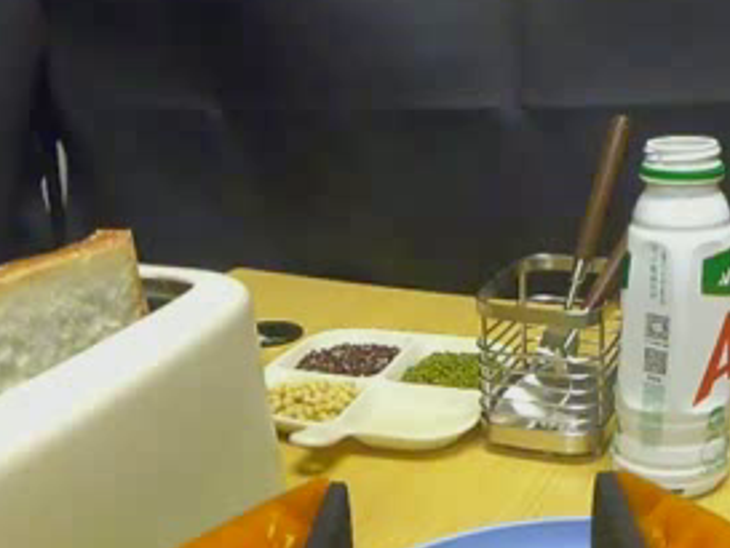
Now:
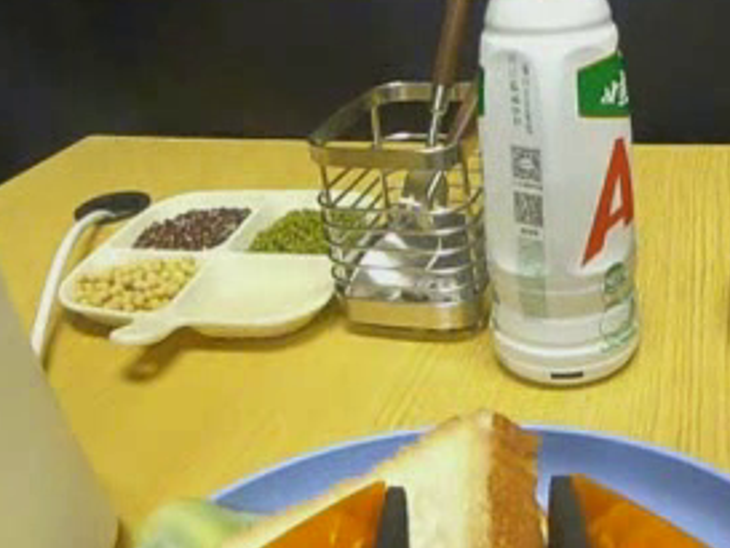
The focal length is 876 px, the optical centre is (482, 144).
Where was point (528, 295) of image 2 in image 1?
[646, 427]
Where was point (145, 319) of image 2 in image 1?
[316, 427]
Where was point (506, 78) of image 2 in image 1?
[648, 262]
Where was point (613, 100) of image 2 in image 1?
[728, 282]
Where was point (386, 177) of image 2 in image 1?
[527, 330]
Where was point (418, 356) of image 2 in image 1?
[546, 473]
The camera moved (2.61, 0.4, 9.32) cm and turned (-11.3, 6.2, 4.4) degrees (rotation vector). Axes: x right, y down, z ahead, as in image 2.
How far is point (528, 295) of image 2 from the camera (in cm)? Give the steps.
In image 1: (646, 427)
Lens distortion: too large to triangulate
Estimated depth: about 34.3 cm
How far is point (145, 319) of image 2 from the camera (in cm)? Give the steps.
In image 1: (316, 427)
Lens distortion: too large to triangulate
Estimated depth: about 39.6 cm
